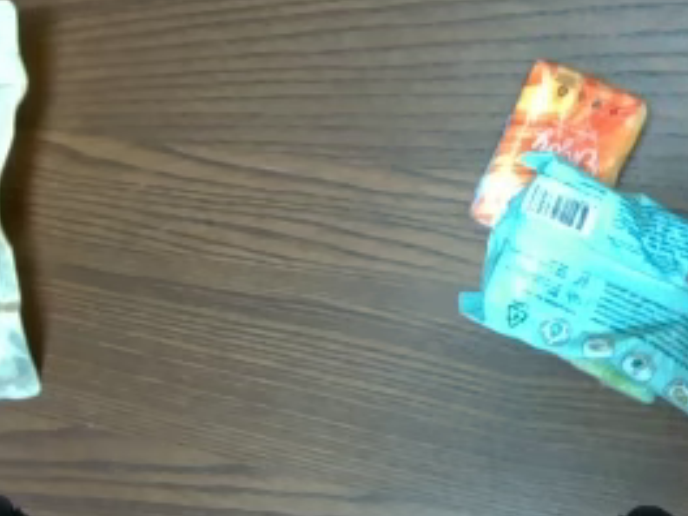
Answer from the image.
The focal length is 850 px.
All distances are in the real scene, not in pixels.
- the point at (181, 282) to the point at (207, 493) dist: 11 cm
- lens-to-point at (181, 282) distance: 45 cm
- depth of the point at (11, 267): 46 cm
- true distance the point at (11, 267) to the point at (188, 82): 14 cm
